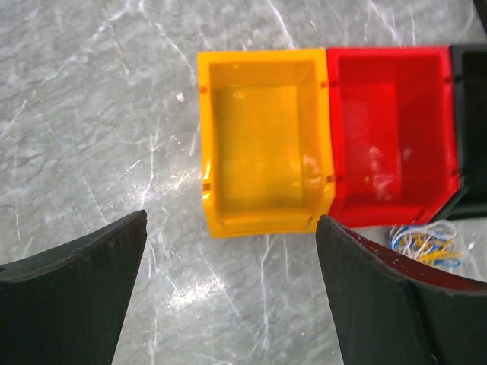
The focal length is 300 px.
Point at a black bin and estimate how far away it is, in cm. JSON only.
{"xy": [469, 57], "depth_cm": 29.2}
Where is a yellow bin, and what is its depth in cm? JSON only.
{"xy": [269, 178], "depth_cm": 34.9}
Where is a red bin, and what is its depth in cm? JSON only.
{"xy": [391, 99], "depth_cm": 35.6}
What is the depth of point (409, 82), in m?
0.331
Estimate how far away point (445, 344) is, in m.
0.058
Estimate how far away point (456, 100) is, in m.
0.285
